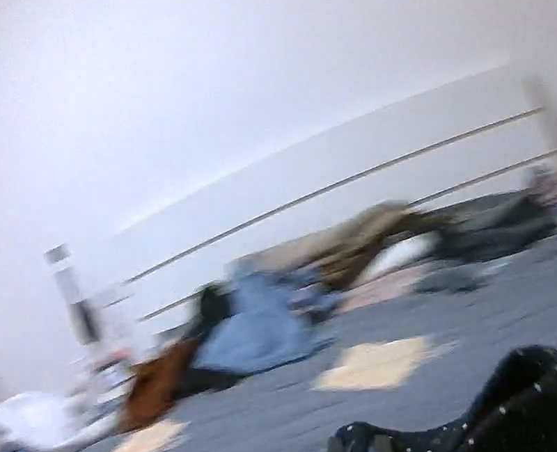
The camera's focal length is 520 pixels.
Measure how much further back the spot at x=122, y=234 is relative to the dark navy ribbed knit garment near x=532, y=416. (Unit: m) Just the number.
1.96

How far is the dark navy ribbed knit garment near x=532, y=416 from the spot at x=23, y=0? (Unit: m) Just the number.
2.70

Checking: how far is the spot at x=386, y=144 from my camera right now? (Unit: m) Just the number.
1.80

Which is nearer in depth, the spot at x=12, y=31 or the spot at x=504, y=82?
spot at x=504, y=82

depth check: the spot at x=190, y=439 beyond the spot at x=23, y=0?
no

Given 1 meter, is the spot at x=38, y=316 nearer the camera than that?
no

How far is the spot at x=122, y=234 to the spot at x=504, y=82? (Unit: m) Just the number.
1.58

